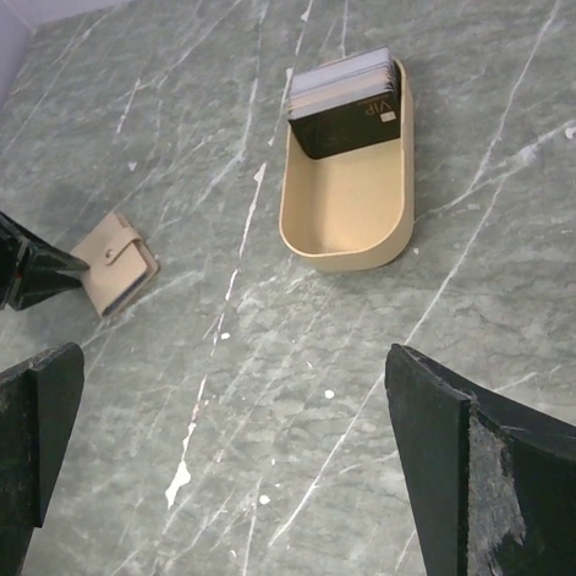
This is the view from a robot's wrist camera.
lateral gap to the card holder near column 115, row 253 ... left 0.141 meters
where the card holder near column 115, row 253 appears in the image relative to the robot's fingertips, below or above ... above
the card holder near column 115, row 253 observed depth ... 0.561 meters
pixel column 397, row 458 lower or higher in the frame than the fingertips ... lower
